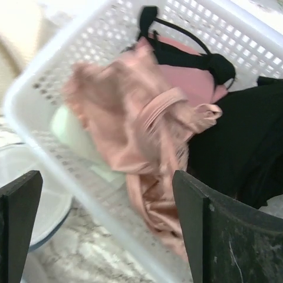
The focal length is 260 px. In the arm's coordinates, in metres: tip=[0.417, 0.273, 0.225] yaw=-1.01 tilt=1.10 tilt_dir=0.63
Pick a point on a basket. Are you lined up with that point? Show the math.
Basket: pixel (48, 49)
Where the gripper would land if lowered vertically: (126, 187)
Error right in the image ≈ -0.084 m
Error up in the image ≈ 0.153 m
Image right, in the arm's axes = (cos(yaw), sin(yaw)) = (cos(-1.01), sin(-1.01)) = (0.532, -0.847)
Image up, in the arm's axes = (-sin(yaw), cos(yaw)) = (0.847, 0.532)
Move = error right * image right + error up * image up = -0.084 * (0.532, -0.847) + 0.153 * (0.847, 0.532) = (0.085, 0.153) m
Target = tip + move = (0.417, 0.273) + (0.085, 0.153) = (0.502, 0.426) m
Length of the move = sqrt(0.085^2 + 0.153^2) = 0.175 m
Lined up (within 0.02 m)? 0.175 >= 0.02, so no
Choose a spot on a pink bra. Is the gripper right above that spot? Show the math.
Pink bra: pixel (142, 118)
Where the gripper would land if lowered vertically: (126, 187)
Error right in the image ≈ 0.021 m
Error up in the image ≈ 0.059 m
Image right, in the arm's axes = (cos(yaw), sin(yaw)) = (cos(-1.01), sin(-1.01)) = (0.532, -0.847)
Image up, in the arm's axes = (-sin(yaw), cos(yaw)) = (0.847, 0.532)
Move = error right * image right + error up * image up = 0.021 * (0.532, -0.847) + 0.059 * (0.847, 0.532) = (0.061, 0.014) m
Target = tip + move = (0.417, 0.273) + (0.061, 0.014) = (0.478, 0.287) m
Length of the move = sqrt(0.061^2 + 0.014^2) = 0.063 m
Lined up (within 0.02 m)? 0.063 >= 0.02, so no
